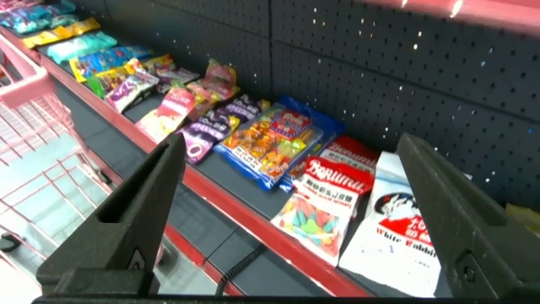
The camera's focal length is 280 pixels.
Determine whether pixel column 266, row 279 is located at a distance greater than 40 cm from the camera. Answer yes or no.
Yes.
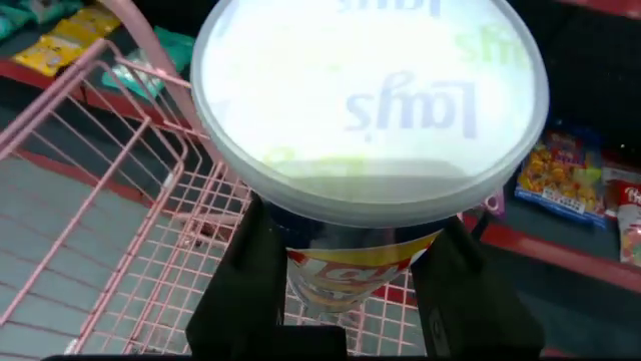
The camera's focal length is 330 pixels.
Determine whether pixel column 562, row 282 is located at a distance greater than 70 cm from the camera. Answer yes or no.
Yes.
